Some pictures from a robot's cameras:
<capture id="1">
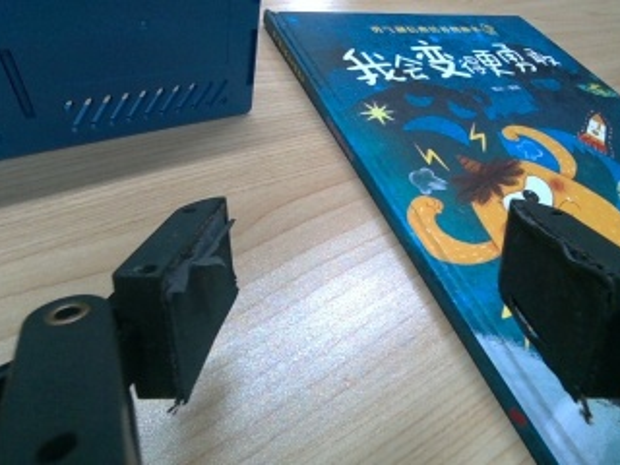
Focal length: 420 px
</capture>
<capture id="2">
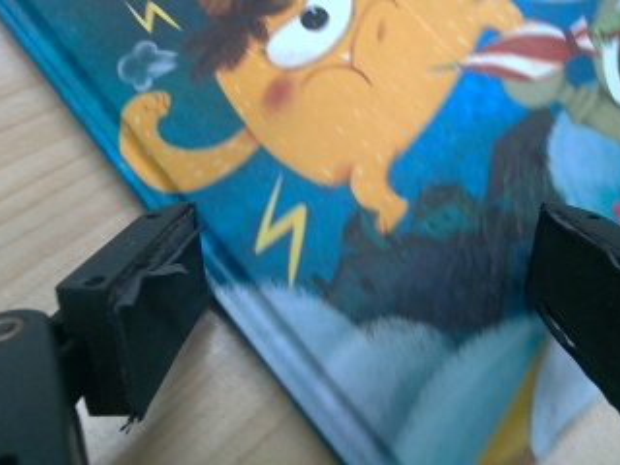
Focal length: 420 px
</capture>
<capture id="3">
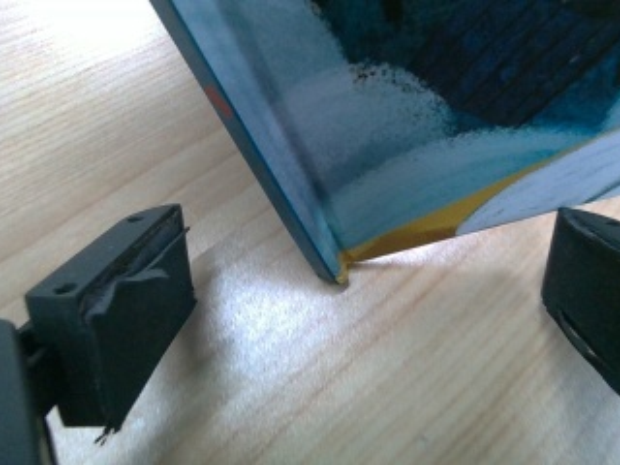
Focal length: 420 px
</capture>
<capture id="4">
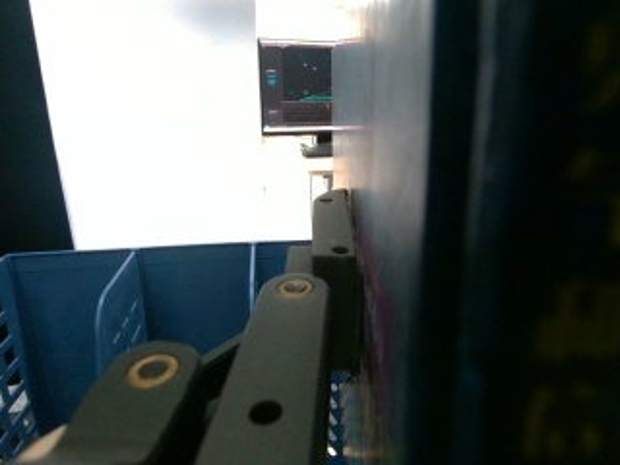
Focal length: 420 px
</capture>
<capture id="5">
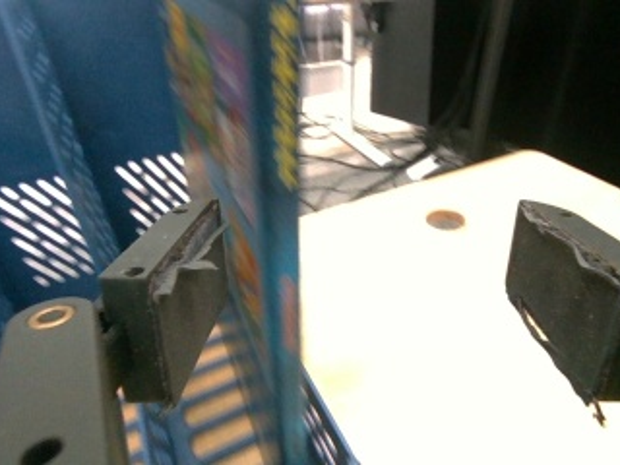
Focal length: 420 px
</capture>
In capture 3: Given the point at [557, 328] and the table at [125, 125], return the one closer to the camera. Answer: The point at [557, 328].
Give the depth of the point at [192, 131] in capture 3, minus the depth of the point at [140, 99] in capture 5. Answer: -7.1in.
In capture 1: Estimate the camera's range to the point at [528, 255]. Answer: 3.6in.
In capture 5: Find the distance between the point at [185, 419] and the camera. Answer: 12.0in.
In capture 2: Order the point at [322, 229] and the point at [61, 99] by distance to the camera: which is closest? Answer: The point at [322, 229].
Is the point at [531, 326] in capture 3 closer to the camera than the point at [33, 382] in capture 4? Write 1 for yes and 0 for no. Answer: 1
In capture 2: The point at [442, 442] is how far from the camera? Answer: 3.4in.
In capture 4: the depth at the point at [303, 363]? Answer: 2.5in.
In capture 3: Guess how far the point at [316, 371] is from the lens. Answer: 3.7in.
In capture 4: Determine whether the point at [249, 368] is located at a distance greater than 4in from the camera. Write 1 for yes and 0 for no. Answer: 0
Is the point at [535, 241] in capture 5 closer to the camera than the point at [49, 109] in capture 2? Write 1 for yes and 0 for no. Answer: 1
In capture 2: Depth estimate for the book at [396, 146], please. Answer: 4.4in.
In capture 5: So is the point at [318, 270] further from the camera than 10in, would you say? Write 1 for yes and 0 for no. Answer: 1
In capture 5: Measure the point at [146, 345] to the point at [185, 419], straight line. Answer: 10.4in.
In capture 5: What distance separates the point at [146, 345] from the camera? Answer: 3.0in.
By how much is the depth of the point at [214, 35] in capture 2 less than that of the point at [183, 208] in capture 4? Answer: 63.0in.
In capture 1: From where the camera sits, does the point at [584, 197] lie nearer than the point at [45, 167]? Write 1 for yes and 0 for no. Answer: 0
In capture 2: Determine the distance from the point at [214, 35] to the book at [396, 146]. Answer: 2.4in.
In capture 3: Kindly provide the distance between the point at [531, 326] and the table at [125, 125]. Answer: 4.8in.
